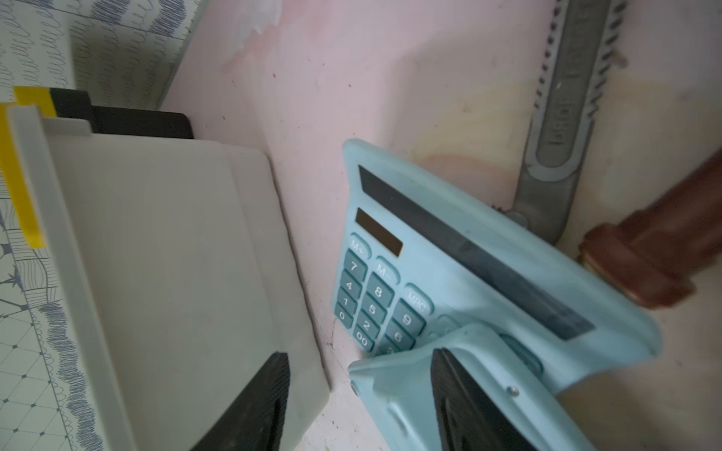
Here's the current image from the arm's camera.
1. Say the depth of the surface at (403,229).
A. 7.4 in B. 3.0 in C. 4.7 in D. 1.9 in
C. 4.7 in
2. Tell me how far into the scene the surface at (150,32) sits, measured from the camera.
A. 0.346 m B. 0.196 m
A. 0.346 m
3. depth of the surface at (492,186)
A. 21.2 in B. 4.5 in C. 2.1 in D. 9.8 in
B. 4.5 in
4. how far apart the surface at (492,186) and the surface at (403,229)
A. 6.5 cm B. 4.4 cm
B. 4.4 cm
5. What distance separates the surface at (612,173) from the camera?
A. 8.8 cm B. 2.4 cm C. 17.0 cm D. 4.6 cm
A. 8.8 cm
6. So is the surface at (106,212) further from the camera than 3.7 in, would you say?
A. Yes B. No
A. Yes
